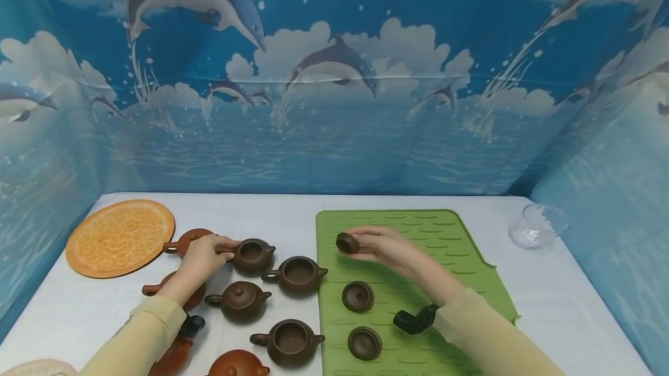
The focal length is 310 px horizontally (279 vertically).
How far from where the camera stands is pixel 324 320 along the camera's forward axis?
50.9 cm

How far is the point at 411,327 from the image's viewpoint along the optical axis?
17.80 inches

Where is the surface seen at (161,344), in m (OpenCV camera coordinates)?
(-0.214, 0.216, 0.353)

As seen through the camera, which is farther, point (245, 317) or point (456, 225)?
point (456, 225)

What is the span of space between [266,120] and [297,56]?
5.50 inches

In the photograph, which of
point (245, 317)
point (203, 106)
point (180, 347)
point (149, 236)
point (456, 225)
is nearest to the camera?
point (180, 347)

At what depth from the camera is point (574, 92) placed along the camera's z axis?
0.56 m

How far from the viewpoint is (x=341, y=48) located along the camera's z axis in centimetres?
47.9

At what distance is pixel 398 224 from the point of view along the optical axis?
26.14 inches

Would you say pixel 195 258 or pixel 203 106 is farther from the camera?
pixel 203 106

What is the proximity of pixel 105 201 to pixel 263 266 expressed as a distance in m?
0.45

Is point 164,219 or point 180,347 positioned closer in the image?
point 180,347

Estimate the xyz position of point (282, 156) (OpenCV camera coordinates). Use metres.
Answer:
(-0.111, -0.073, 0.651)

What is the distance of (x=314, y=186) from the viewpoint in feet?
2.48

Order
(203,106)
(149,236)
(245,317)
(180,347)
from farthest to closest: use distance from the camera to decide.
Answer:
(149,236) > (203,106) > (245,317) > (180,347)

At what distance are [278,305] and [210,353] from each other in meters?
0.14

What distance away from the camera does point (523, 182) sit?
0.81 metres

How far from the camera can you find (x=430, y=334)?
50.3 cm

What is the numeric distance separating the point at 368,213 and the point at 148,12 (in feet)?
1.86

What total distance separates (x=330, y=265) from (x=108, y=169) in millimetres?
545

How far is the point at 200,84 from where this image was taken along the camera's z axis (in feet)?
1.66

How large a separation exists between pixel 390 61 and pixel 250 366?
543 millimetres

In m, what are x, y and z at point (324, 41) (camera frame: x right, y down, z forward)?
(-0.017, -0.235, 0.463)
